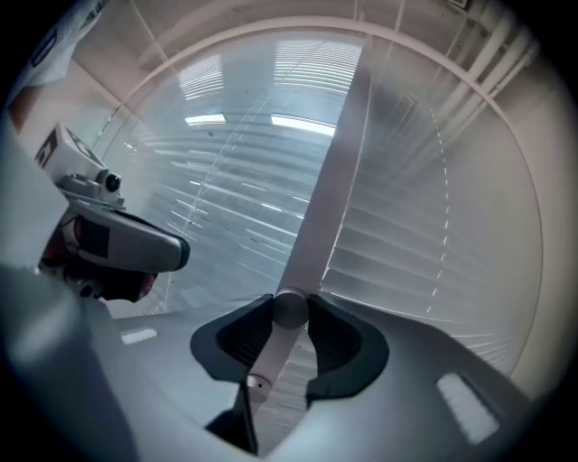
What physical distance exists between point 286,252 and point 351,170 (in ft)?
0.366

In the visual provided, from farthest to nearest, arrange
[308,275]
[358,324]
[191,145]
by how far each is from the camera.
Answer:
[191,145]
[308,275]
[358,324]

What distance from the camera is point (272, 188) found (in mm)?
175

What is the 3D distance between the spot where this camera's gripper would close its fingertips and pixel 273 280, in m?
0.051

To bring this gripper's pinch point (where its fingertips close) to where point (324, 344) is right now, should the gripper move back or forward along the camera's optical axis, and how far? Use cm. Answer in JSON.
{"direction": "back", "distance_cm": 3.2}

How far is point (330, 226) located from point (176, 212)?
0.776ft

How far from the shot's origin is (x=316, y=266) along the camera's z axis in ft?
0.352

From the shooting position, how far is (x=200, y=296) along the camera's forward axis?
0.161 meters

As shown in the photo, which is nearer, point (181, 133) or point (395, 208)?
point (395, 208)

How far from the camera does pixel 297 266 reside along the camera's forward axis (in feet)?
0.356

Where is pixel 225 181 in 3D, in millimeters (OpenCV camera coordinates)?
(-95, -69, 185)

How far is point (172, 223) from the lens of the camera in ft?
0.609

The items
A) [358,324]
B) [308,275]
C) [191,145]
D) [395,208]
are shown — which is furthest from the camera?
[191,145]

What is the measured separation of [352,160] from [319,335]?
152 mm

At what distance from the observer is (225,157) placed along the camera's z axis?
0.194 metres

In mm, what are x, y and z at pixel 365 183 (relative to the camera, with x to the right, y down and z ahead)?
(97, -57, 156)

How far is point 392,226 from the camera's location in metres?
0.146

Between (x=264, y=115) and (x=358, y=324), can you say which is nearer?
(x=358, y=324)

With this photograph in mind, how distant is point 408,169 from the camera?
0.507 feet

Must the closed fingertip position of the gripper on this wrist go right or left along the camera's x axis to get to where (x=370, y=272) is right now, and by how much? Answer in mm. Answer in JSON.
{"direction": "right", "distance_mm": 101}

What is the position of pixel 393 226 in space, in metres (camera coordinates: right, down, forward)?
(0.129, -0.002, 0.146)

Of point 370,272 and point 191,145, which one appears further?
point 191,145

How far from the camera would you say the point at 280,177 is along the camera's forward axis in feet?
0.578

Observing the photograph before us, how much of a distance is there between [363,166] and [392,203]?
62 mm

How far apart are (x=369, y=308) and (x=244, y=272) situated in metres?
0.158

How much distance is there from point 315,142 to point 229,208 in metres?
0.157

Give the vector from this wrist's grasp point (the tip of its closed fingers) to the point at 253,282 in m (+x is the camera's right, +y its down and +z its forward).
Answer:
(-0.037, 0.014, 0.051)
